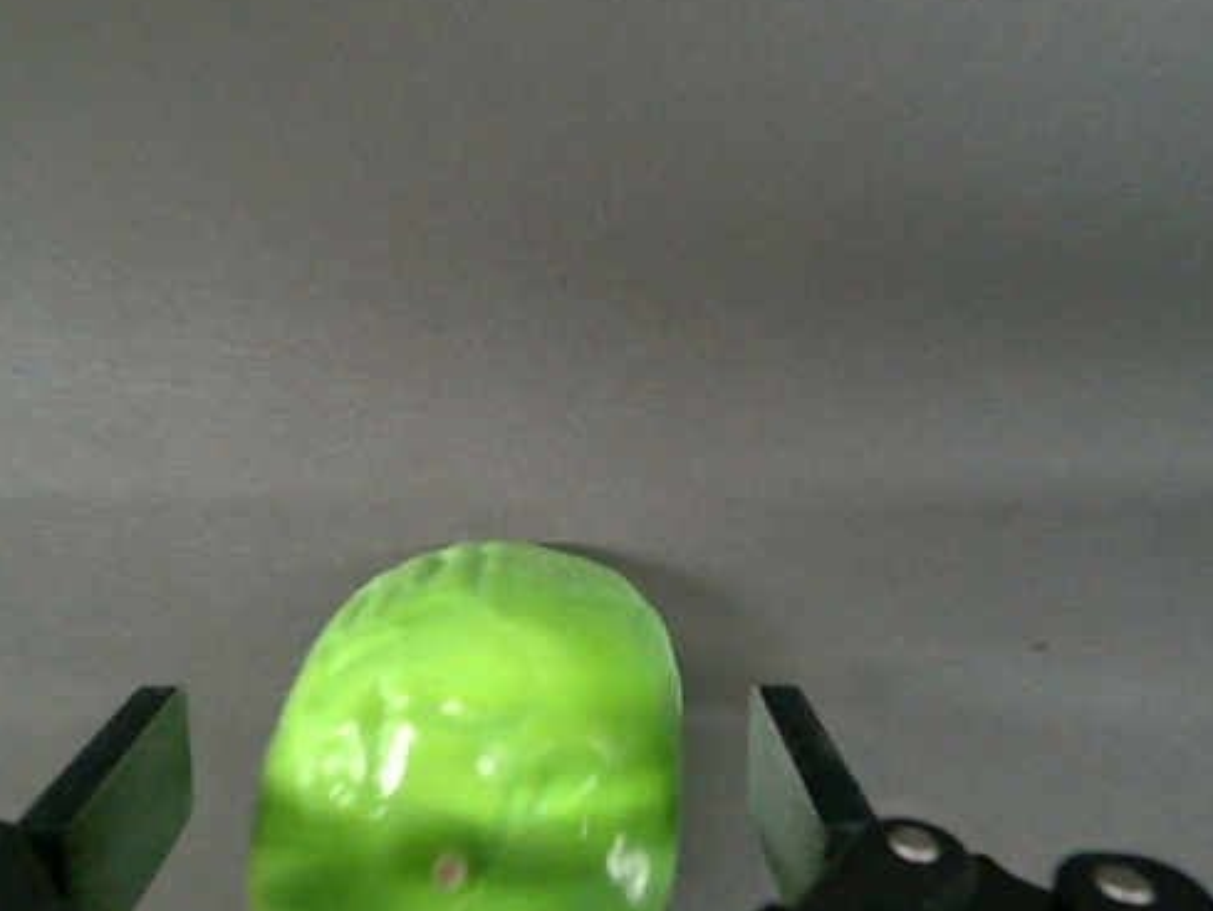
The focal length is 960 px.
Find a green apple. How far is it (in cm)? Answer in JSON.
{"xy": [466, 813], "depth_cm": 11.8}
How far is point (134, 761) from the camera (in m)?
0.131
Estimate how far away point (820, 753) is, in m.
0.126
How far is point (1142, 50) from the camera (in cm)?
18.6
